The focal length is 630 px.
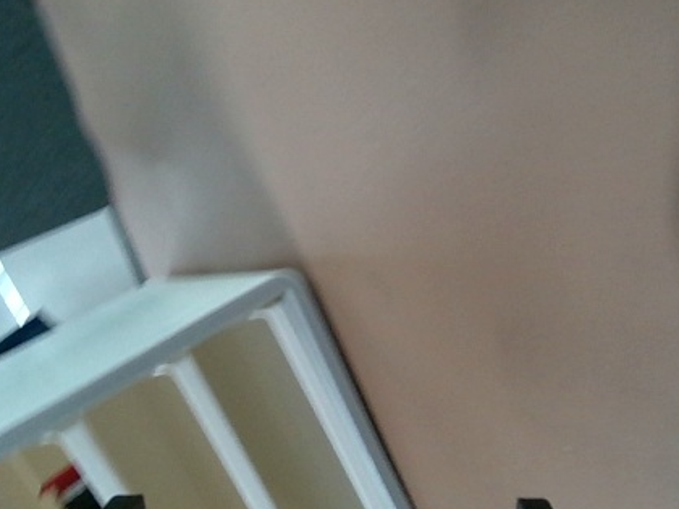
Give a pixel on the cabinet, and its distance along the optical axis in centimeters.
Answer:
(172,453), 67.9 centimeters

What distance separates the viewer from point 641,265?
0.606 feet

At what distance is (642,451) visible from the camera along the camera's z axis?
0.713 feet

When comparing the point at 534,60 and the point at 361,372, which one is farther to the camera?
the point at 361,372

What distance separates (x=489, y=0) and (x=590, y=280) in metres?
0.09

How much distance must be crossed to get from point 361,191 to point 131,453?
0.49 metres

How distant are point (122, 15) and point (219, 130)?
12.6 cm

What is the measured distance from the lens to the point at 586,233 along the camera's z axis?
197 millimetres

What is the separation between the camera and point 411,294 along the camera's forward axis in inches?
11.97

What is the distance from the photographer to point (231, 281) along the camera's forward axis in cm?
42.8

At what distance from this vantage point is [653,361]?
0.20m

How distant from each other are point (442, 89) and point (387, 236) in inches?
3.59

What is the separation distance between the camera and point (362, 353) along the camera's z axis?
0.38 metres

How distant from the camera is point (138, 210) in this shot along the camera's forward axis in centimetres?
67.8

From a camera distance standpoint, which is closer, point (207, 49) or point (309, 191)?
point (309, 191)

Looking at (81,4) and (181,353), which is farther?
(81,4)

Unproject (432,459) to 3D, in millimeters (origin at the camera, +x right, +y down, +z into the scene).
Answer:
(56, 124, 369)

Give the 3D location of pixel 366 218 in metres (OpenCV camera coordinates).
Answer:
(0.013, -0.017, 0.307)
